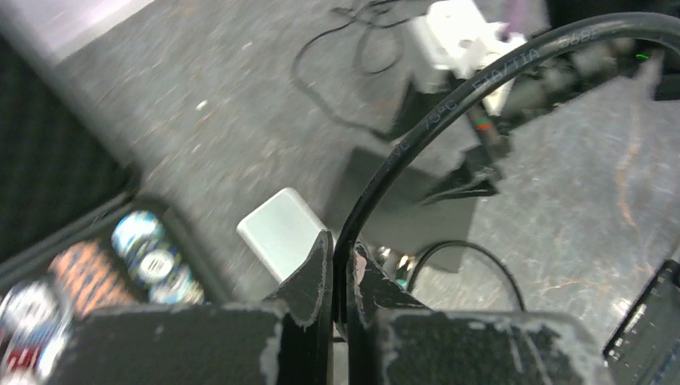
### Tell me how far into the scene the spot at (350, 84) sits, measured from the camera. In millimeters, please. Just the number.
448

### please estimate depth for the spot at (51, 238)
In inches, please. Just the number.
12

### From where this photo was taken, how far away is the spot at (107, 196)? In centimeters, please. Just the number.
33

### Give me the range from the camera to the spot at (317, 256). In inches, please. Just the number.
4

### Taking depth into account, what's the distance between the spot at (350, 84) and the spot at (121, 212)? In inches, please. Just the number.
12

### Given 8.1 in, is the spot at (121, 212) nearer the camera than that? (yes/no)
No.

